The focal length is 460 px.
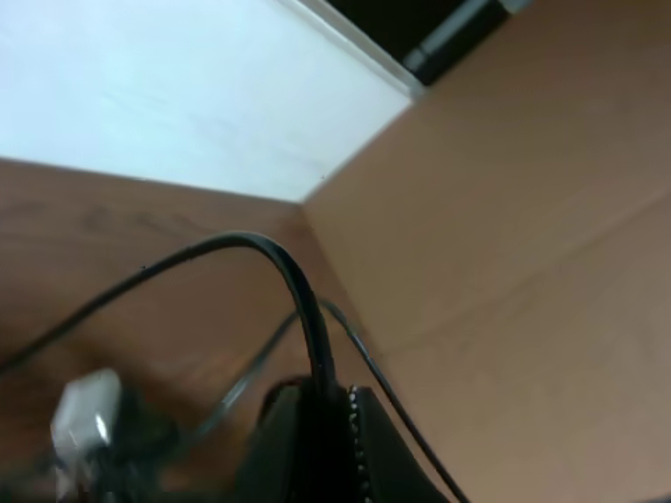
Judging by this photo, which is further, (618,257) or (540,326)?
(540,326)

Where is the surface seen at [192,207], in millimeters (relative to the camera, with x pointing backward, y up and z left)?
(-789, 77, 250)

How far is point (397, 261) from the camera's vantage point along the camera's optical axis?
3.160 ft

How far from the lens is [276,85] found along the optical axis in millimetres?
696

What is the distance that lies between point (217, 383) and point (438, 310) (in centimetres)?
47.8

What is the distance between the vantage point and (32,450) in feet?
1.355

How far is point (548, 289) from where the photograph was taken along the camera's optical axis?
2.675ft

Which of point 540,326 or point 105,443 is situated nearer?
point 105,443

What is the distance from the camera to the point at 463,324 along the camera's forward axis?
35.19 inches

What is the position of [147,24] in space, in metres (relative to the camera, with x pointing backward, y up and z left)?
(-0.501, 0.254, 0.210)

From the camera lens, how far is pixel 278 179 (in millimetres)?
955

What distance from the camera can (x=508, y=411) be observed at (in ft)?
2.793

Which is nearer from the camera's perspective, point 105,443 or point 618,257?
point 105,443

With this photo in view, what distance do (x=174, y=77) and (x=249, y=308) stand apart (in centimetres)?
37.1

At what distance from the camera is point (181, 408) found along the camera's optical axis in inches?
21.92

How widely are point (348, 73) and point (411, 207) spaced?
1.017 feet

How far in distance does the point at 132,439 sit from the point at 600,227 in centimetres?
79.0

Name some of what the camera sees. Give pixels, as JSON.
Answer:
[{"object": "black cable", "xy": [295, 285]}]
